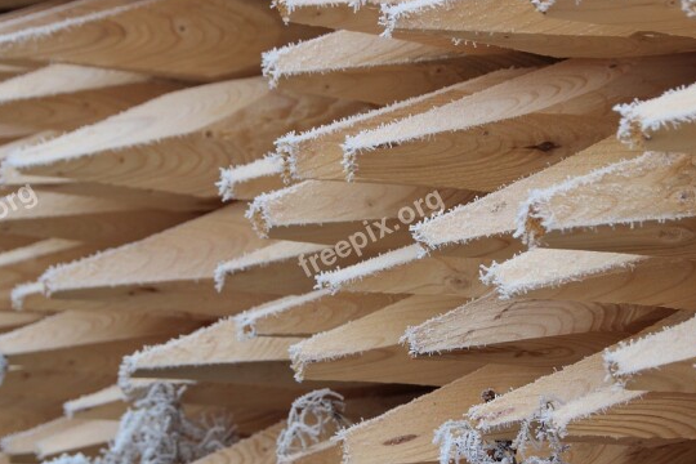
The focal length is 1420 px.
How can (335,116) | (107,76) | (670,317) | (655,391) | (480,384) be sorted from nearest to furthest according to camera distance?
(655,391), (670,317), (480,384), (335,116), (107,76)

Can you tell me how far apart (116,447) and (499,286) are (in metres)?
1.46

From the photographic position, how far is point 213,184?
2906 mm

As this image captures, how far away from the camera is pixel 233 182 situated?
255cm

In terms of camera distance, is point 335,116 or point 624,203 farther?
point 335,116

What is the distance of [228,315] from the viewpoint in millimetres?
3022

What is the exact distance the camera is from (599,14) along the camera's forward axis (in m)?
1.59

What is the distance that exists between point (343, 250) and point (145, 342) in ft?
3.42

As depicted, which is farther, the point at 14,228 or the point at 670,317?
the point at 14,228

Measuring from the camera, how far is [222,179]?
101 inches

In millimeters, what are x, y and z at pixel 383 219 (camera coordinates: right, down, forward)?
(58, -20, 2335)

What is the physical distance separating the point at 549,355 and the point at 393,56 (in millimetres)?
599

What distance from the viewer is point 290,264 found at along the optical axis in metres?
2.58

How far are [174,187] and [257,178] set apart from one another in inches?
16.5

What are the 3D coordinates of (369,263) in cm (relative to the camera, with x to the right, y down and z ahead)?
(3, 5, 225)

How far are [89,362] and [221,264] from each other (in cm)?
94

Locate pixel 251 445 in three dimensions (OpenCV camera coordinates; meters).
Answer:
(-0.20, 0.44, 2.90)

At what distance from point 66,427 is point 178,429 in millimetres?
749

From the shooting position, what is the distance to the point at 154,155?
9.25 feet

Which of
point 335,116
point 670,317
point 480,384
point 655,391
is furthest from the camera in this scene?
point 335,116

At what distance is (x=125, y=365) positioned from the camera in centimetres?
287

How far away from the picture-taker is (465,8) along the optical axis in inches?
76.6

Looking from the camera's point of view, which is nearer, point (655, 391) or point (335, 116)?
point (655, 391)
